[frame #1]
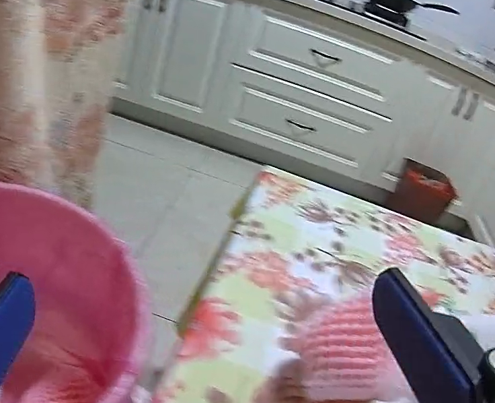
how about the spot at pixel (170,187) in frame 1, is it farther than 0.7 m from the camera yes
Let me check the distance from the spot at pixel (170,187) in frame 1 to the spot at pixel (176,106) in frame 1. about 0.46 m
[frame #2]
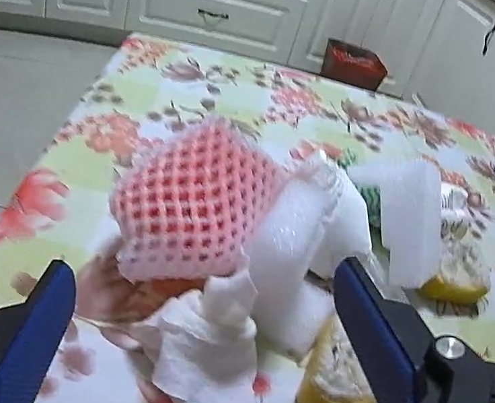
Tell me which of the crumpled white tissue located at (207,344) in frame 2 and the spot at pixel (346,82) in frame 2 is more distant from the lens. the spot at pixel (346,82) in frame 2
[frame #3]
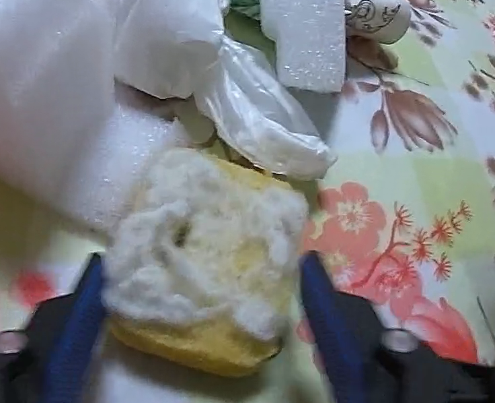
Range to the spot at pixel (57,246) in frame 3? about 0.14 m
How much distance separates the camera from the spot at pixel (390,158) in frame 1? about 1.82 m
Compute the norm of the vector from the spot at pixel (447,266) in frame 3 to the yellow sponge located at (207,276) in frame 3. about 0.12 m
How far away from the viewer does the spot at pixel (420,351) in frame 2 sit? about 0.08 m
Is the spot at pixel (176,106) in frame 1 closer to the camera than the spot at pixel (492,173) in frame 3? no
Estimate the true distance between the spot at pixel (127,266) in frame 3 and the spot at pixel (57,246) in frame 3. about 0.04 m
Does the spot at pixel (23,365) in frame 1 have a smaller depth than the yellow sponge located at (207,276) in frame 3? no
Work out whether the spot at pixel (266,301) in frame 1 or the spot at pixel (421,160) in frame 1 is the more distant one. the spot at pixel (421,160) in frame 1
